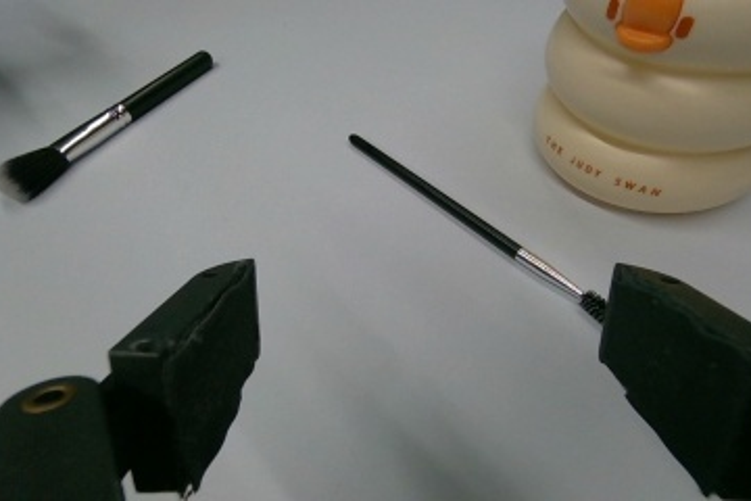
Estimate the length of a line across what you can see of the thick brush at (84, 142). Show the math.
Real span ≈ 14.1 cm
Opposite edges: (0, 190), (206, 74)
Apparent span = √((206 - 0)² + (190 - 74)²) = 236 px
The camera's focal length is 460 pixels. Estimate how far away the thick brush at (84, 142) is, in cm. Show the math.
Depth = focal length · real span / apparent span = 460 · 14.1 / 236 = 27.5 cm
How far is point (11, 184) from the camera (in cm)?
23.7
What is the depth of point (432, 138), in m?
0.244
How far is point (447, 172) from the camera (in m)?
0.226
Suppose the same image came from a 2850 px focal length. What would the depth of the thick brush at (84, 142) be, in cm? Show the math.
Depth = focal length · real span / apparent span = 2850 · 14.1 / 236 = 170.3 cm
